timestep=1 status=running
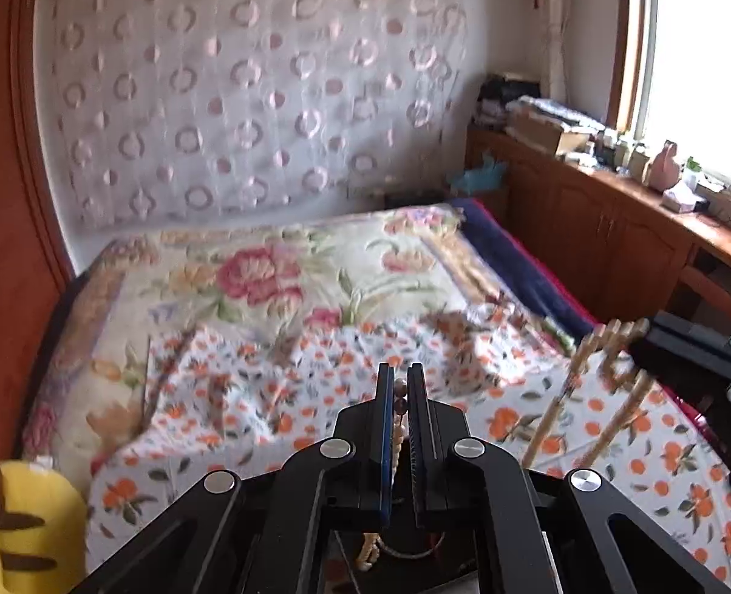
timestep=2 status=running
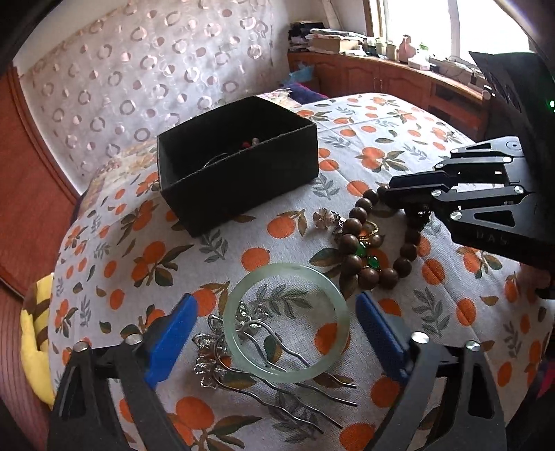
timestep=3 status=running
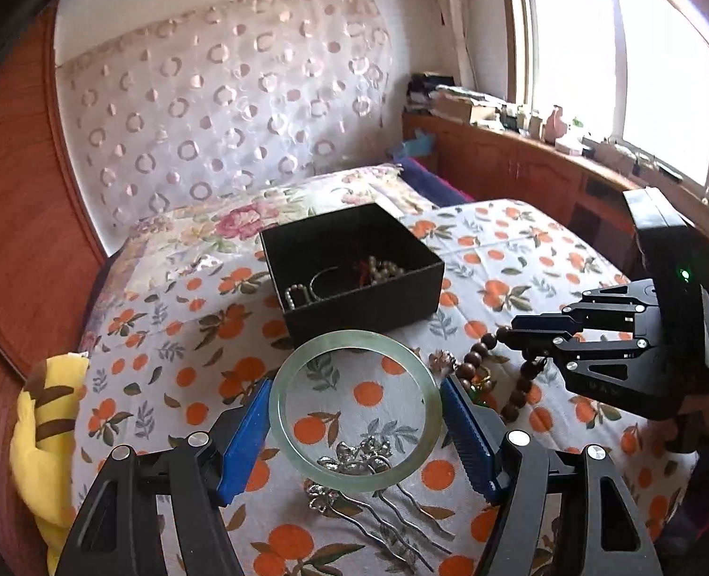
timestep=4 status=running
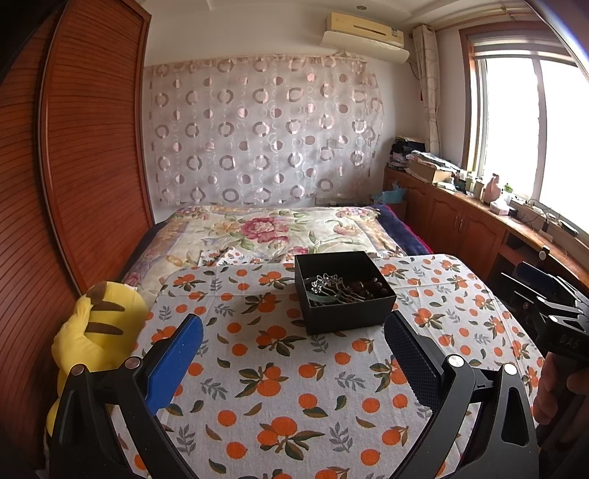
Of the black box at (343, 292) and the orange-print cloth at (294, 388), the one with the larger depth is the black box.
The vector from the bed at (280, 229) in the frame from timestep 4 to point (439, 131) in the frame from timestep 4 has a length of 1.92 m.
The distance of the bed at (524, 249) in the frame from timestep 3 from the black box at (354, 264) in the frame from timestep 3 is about 0.22 m.
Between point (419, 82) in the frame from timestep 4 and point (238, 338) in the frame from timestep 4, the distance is 2.85 m.
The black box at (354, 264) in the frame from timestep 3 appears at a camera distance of 0.30 m.
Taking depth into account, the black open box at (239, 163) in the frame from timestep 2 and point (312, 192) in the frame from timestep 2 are 0.07 m apart.
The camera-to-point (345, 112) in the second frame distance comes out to 0.28 m.
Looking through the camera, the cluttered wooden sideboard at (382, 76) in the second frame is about 0.99 m away.
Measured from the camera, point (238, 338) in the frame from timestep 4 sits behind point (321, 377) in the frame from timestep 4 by 0.05 m.
